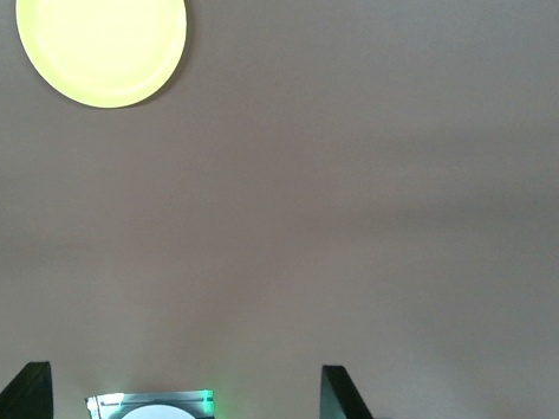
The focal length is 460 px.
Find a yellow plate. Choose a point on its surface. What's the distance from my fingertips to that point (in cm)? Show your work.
Where the fingertips would meet: at (191, 376), depth ~ 16.4 cm
Yellow plate: at (102, 15), depth ~ 51.0 cm
Forward = object depth - fingertip depth = 51.0 - 16.4 = 34.6 cm
Right of the fingertips ~ -12.3 cm
Down from the fingertips ~ -27.7 cm
Straight-line distance = sqrt(forward**2 + right**2 + down**2) = sqrt(34.6**2 + (-12.3)**2 + (-27.7)**2) = 46.0 cm
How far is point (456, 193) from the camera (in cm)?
59.6
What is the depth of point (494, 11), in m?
0.52
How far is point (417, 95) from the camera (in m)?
0.55
